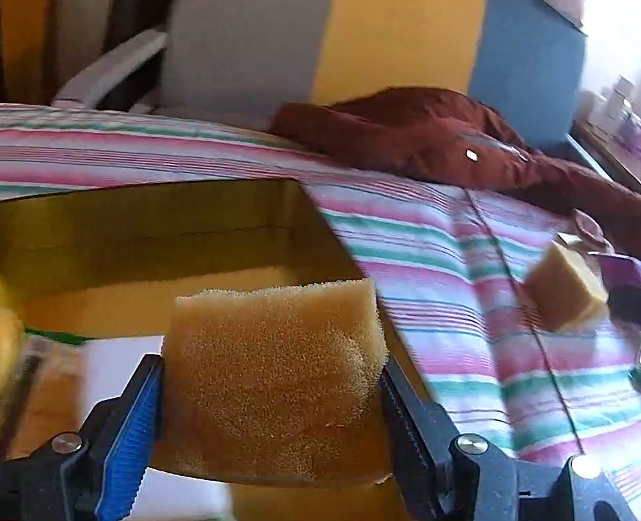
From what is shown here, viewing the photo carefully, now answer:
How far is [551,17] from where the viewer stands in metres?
0.85

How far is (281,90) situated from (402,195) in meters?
0.61

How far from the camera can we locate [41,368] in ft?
0.60

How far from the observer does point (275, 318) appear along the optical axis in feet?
0.37

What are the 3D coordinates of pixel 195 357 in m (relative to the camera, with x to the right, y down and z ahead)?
(-0.034, 0.027, 0.108)

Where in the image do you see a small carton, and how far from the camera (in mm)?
[562, 288], 346 mm

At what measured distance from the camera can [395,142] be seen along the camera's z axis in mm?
439

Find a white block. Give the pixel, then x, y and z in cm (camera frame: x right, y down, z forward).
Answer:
(114, 363), at (-9.8, 5.1, 17.8)

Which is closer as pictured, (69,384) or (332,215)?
(69,384)

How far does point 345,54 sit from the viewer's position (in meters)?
0.89

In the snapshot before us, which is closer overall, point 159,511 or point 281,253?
point 159,511

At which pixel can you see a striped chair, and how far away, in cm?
[343,11], 84.0 cm

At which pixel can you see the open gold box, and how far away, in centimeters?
(142, 224), 30.4 centimeters

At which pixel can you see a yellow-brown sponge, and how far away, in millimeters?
(277, 368), 107 millimeters

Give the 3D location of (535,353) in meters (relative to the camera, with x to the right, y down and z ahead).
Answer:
(0.191, 0.080, 0.322)

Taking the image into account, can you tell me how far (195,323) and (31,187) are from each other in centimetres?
33.2

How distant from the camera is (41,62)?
0.97 metres

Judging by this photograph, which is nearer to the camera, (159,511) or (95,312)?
(159,511)

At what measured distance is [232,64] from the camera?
0.89 metres

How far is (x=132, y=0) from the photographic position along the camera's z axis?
82.7 centimetres

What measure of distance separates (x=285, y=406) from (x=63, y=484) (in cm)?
6.0

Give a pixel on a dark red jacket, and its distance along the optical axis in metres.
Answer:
(446, 144), 0.454 metres

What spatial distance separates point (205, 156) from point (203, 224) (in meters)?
0.13
